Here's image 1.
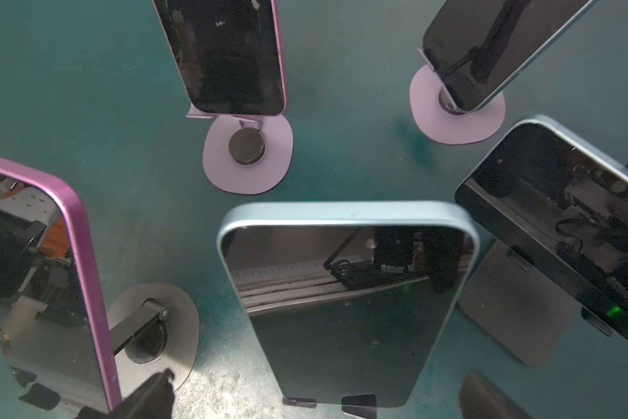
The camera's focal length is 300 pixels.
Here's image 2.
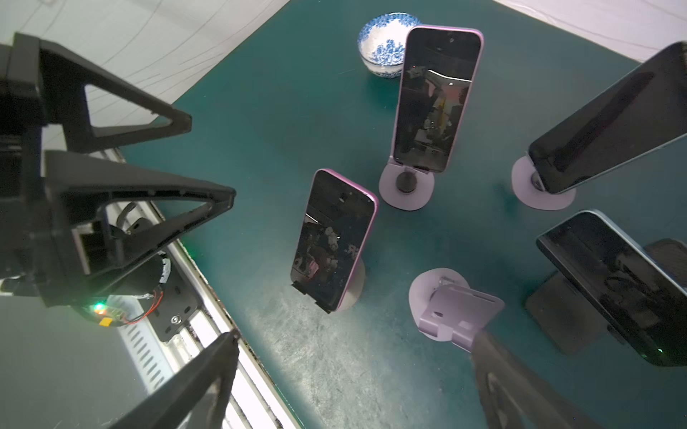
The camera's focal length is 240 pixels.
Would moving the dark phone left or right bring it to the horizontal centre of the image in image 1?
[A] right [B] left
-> A
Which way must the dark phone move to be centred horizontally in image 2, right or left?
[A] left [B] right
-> A
